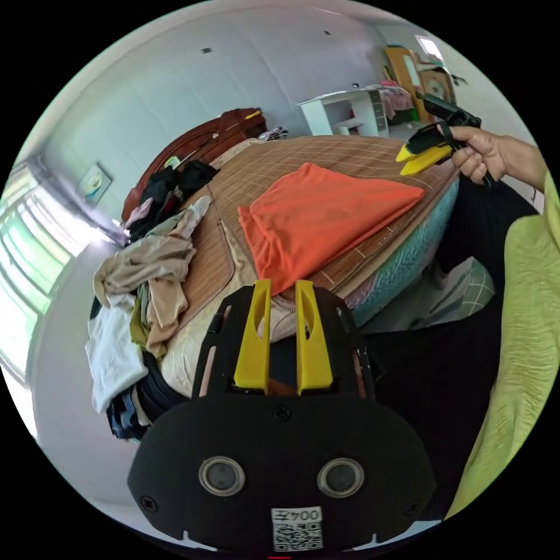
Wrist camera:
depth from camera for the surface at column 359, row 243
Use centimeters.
The surface at column 359, row 243 is at a depth of 28.0 centimeters.
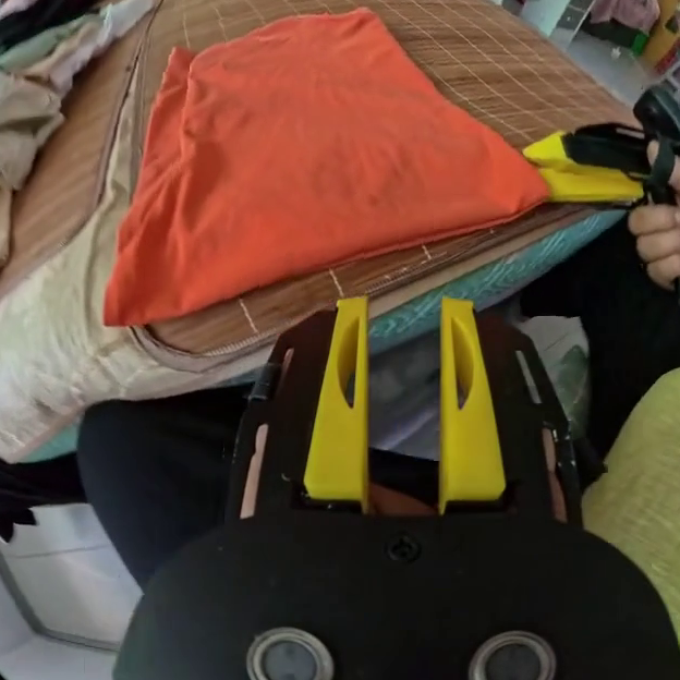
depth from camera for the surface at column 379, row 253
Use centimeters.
The surface at column 379, row 253 is at a depth of 24.4 centimeters.
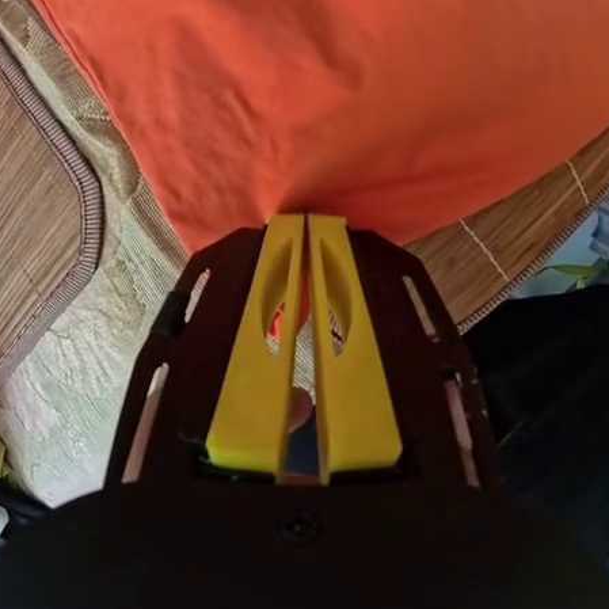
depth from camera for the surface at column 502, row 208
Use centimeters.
The surface at column 502, row 208 is at a depth of 20.0 centimeters.
